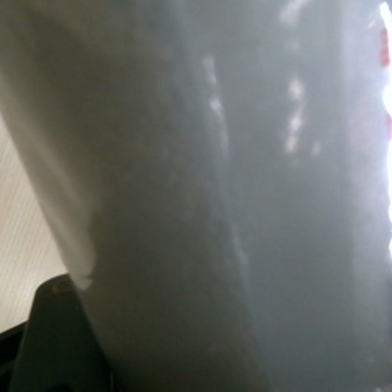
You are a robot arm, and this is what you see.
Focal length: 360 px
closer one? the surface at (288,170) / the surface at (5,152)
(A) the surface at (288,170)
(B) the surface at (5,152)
(A) the surface at (288,170)

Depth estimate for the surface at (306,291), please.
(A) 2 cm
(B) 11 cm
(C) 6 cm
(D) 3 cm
(C) 6 cm

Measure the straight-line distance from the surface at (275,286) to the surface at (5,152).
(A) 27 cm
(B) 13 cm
(A) 27 cm

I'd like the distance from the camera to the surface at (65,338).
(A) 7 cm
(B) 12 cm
(A) 7 cm

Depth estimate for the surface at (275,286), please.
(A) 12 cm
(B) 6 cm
(B) 6 cm

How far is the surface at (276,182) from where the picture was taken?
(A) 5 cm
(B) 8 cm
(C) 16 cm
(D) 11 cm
(A) 5 cm

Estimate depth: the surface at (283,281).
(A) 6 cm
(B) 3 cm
(A) 6 cm

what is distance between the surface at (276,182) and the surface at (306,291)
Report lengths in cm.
2 cm

